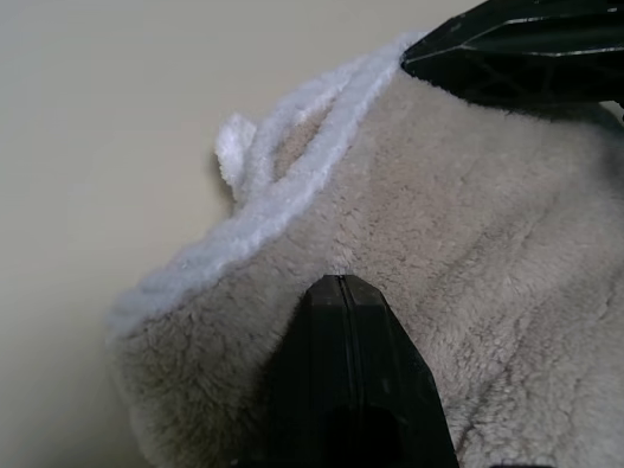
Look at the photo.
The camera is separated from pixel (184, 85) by 18.9cm.
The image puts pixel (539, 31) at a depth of 13.9cm.
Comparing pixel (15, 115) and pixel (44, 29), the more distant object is pixel (44, 29).
